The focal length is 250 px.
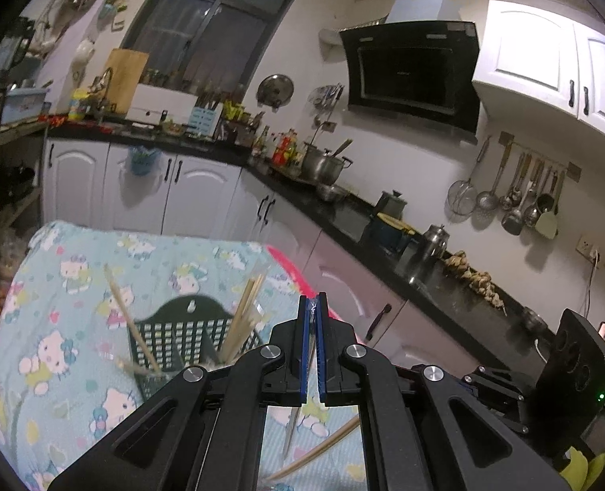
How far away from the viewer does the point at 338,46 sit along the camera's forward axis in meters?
1.648

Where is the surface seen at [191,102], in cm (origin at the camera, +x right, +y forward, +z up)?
(-83.0, 146.7, 105.5)

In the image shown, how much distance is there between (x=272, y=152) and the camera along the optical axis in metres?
1.756

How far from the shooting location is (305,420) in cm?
32.5

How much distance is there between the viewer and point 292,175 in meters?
1.172

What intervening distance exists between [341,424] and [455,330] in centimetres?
32.2

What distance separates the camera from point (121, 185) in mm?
1059

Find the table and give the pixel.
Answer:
(69, 391)

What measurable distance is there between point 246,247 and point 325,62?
195.9cm

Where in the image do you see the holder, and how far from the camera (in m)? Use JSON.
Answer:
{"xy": [176, 331], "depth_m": 0.284}

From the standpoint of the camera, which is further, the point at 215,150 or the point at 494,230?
the point at 215,150

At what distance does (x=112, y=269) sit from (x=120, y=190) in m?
0.937

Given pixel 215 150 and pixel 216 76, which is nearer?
pixel 215 150

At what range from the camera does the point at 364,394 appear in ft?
0.203

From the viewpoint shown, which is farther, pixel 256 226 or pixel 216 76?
pixel 216 76

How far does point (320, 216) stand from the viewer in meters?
0.846

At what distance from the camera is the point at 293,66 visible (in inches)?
66.00

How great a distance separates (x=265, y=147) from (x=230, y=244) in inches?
51.99

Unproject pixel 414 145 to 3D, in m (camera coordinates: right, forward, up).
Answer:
(0.600, 1.146, 0.538)
